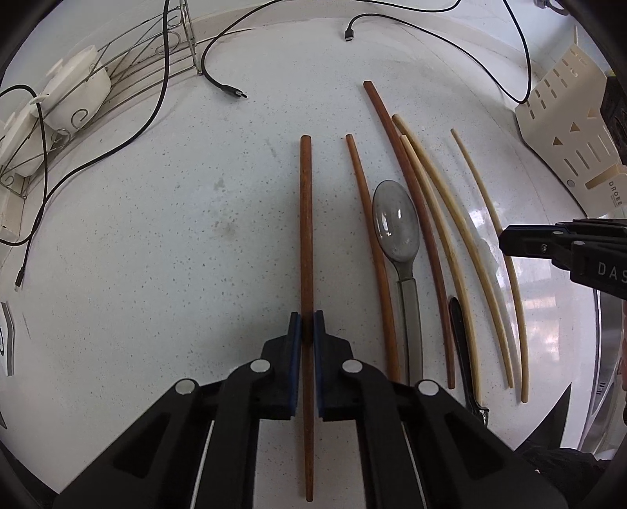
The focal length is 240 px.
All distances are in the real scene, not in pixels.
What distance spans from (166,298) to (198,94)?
17.7 cm

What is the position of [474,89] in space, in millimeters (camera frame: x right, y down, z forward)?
(204, -216, 186)

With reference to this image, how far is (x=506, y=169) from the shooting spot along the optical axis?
16.2 cm

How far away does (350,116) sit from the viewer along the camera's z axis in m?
0.159

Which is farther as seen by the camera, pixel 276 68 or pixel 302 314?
pixel 276 68

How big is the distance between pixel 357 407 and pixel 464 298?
0.111 meters

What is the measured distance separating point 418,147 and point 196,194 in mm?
163

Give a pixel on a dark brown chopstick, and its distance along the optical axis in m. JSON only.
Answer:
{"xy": [306, 234], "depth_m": 0.138}

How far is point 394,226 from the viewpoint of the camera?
0.130m

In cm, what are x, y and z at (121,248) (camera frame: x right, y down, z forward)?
(-13.4, -1.0, 13.3)

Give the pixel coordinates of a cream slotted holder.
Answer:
[568, 137]

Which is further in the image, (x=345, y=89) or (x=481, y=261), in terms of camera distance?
(x=345, y=89)

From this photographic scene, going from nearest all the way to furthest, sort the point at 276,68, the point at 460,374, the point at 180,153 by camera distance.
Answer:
the point at 460,374
the point at 180,153
the point at 276,68

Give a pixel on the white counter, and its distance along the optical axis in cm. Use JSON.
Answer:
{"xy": [156, 255], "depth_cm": 13.3}

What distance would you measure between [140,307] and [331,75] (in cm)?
24.0

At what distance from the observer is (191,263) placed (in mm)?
134

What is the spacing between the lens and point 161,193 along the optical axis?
141 mm

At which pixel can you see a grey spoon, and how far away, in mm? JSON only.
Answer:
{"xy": [396, 231], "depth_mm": 130}

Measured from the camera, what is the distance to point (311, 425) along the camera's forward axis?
0.119 m

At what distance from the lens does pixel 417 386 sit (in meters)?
0.066

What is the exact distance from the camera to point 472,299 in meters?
0.137

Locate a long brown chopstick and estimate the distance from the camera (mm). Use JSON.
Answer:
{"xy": [424, 219], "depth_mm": 141}
